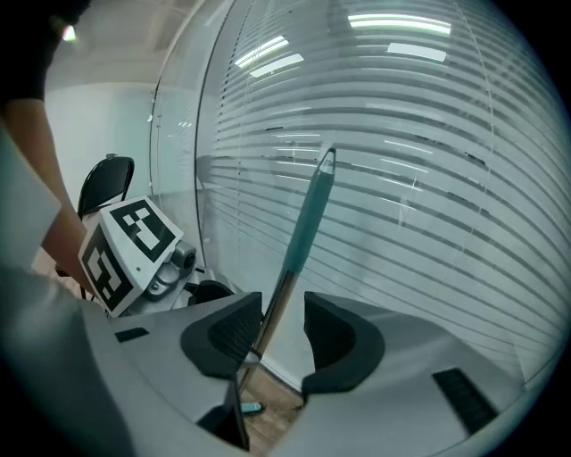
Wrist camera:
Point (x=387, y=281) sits 0.138 m from the camera.
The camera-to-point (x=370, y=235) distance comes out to 0.145 m.
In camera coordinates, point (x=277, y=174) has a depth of 0.215 m.
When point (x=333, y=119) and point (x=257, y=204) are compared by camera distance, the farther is point (x=257, y=204).
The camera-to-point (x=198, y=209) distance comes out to 0.391 m.
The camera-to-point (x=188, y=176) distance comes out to 0.378 m.
